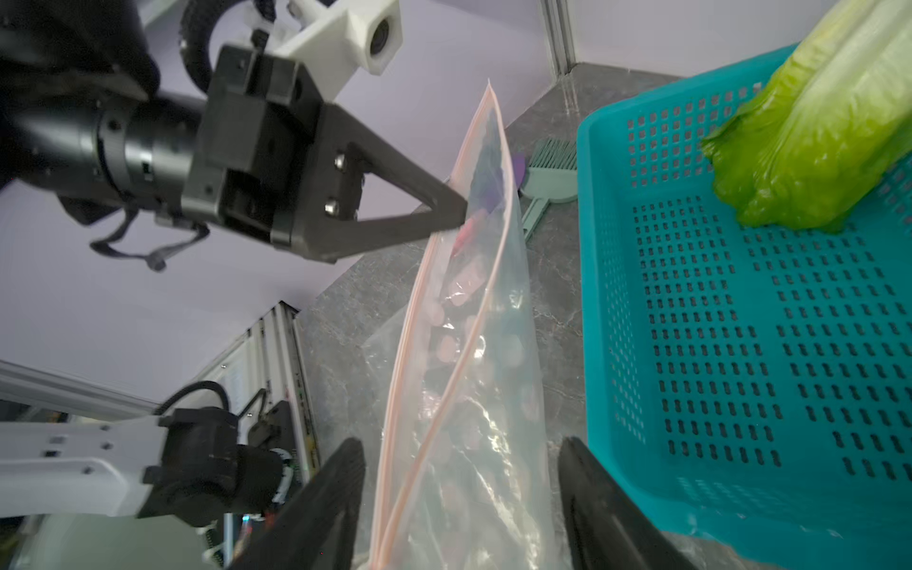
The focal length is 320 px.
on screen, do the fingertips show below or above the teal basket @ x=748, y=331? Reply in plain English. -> In the picture, the fingertips are below the teal basket @ x=748, y=331.
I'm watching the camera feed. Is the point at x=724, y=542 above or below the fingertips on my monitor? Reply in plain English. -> In the picture, the point at x=724, y=542 is below the fingertips.
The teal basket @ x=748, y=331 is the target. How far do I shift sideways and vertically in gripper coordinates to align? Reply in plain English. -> In the gripper's own frame, pointing the fingers straight at the teal basket @ x=748, y=331 calls for a shift of 24.7 centimeters right and 7.3 centimeters down.
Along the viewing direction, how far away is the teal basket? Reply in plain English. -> The teal basket lies at roughly 27.3 centimeters from the camera.
